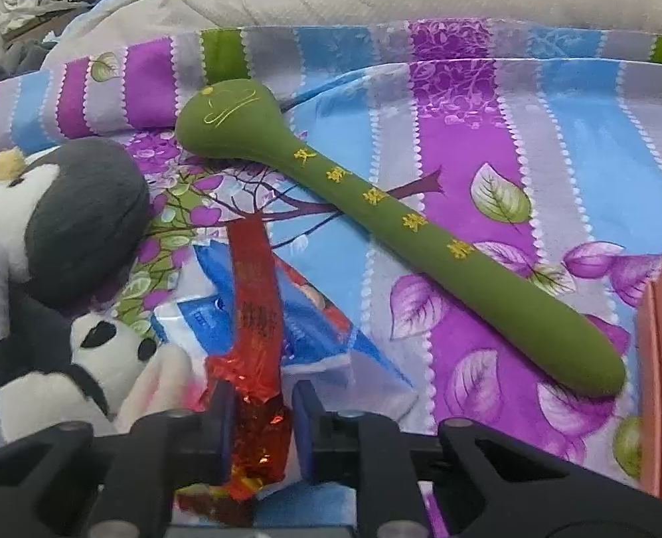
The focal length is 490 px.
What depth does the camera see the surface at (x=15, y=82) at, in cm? Looks like 56.3 cm.
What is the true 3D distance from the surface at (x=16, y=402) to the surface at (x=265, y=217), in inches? Roughly 9.0 in in a straight line.
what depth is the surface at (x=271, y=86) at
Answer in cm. The camera is 48.6 cm from the surface at (x=271, y=86).
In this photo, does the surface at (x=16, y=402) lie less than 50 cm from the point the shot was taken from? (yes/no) Yes
